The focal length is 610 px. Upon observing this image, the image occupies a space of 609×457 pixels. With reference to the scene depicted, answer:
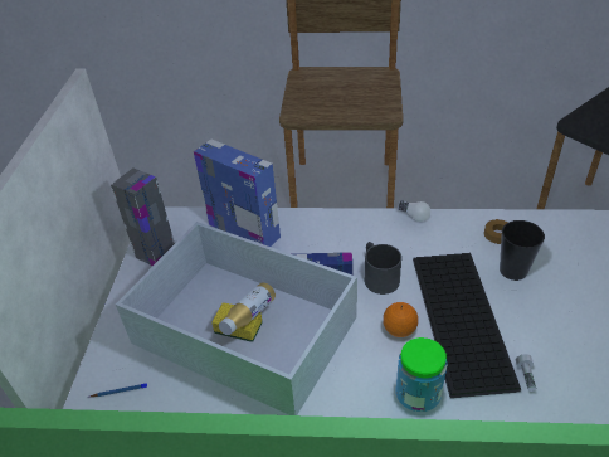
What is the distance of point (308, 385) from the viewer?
1096 millimetres

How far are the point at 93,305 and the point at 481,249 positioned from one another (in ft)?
2.880

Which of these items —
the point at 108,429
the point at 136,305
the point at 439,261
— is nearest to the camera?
the point at 108,429

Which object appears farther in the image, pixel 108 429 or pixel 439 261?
pixel 439 261

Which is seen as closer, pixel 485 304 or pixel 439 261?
pixel 485 304

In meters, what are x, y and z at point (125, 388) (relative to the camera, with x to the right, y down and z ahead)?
(-0.336, 0.300, 1.141)

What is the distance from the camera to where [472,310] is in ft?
4.008

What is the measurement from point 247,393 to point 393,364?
0.926 ft

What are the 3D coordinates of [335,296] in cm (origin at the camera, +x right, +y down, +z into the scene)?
(6.3, 13.8, 122.7)

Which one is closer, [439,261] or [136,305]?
[136,305]

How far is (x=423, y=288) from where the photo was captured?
127.6 cm

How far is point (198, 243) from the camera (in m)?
1.331

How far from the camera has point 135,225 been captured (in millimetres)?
1321

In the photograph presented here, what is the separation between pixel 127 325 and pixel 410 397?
555 mm

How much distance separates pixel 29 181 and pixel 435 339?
807mm

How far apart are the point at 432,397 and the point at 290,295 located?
0.390 metres

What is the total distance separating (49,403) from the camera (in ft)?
3.808

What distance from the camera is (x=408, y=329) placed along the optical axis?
116.4 centimetres

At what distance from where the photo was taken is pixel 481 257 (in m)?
1.355

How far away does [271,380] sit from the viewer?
1.038m

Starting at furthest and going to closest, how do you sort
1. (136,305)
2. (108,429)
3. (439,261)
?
(439,261) > (136,305) > (108,429)

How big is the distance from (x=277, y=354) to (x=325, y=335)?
0.137 m

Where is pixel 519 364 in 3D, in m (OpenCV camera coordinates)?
(0.402, 0.254, 1.118)
